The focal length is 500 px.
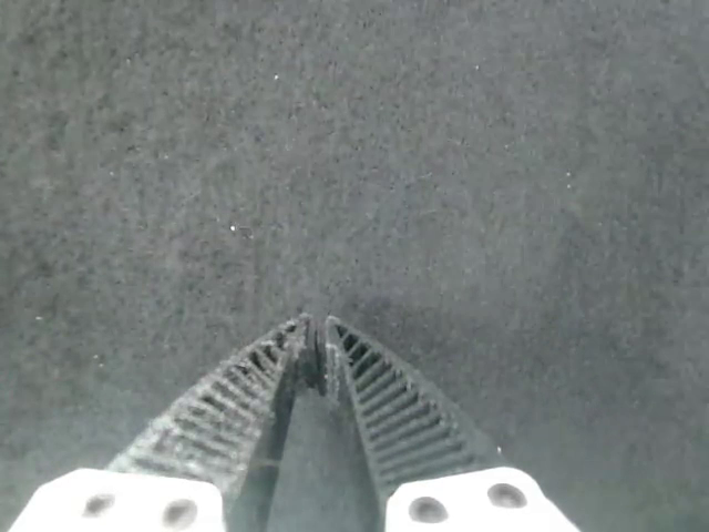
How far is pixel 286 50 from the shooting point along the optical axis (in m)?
0.149

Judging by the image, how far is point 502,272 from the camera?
14.8 centimetres

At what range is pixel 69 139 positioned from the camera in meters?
0.144

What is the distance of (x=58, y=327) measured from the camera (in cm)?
14.0

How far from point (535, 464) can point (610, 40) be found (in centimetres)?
12.9

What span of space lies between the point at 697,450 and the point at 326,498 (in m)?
0.110

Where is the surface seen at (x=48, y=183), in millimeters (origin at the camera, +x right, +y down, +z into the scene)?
(-85, -21, 143)

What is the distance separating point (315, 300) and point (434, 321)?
3.5 centimetres

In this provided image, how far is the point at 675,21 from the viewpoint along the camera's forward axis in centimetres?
15.6

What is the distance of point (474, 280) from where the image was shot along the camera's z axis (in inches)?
5.79

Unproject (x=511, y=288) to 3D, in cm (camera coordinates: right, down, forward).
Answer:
(4.8, 0.9, 14.7)

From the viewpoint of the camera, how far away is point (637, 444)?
0.147m

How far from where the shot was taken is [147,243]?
0.143 metres

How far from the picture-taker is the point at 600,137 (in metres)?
0.151

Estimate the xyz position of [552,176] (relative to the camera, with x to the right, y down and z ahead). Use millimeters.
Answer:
(60, -24, 149)

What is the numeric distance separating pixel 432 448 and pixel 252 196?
0.290 ft

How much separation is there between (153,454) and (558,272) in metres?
0.117

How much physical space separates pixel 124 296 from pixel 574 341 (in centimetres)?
12.9
